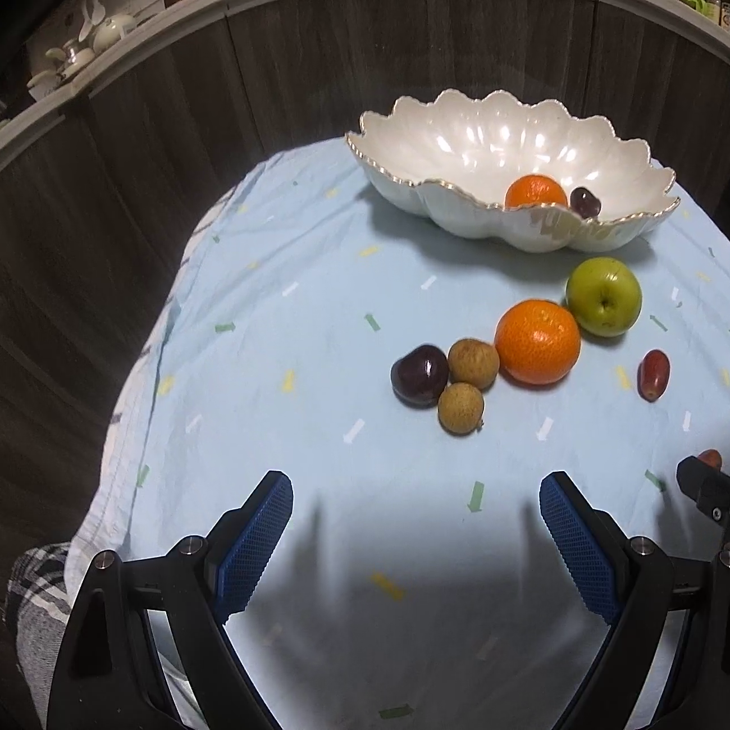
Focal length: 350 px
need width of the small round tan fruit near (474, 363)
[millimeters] 26 mm
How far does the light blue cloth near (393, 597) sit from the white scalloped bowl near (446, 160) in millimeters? 369 mm
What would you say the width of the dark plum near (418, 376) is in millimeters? 27 mm
